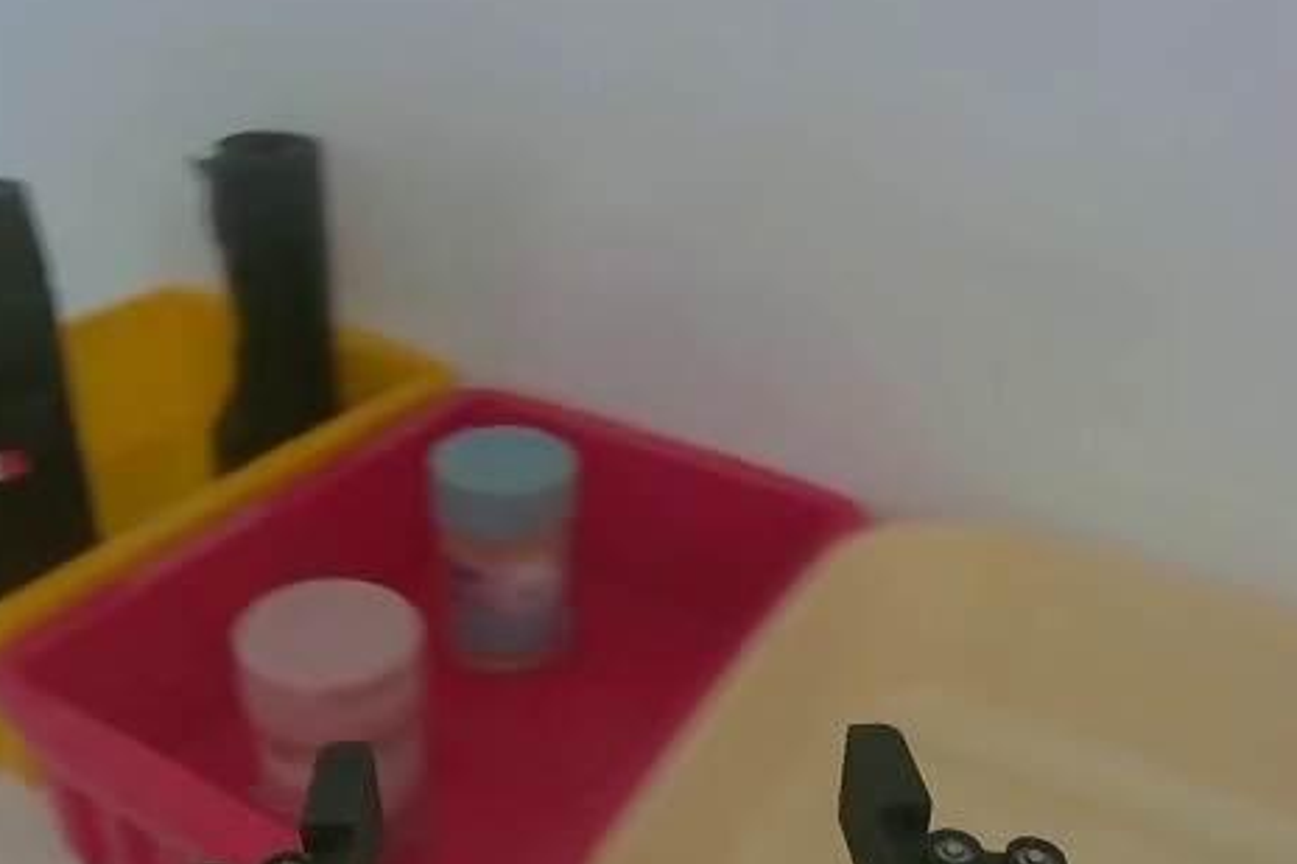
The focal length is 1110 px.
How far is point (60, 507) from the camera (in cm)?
39.9
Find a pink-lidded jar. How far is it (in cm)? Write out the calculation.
Position in the image: (328, 652)
Edges: (247, 713), (423, 713)
Size in pixels = 423 − 247 = 176 px
True size ≈ 4.6 cm
Depth = focal length × true size / size in pixels = 1110 × 4.6 / 176 = 29.0 cm
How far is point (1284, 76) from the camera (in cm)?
28.6
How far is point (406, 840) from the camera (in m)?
0.328
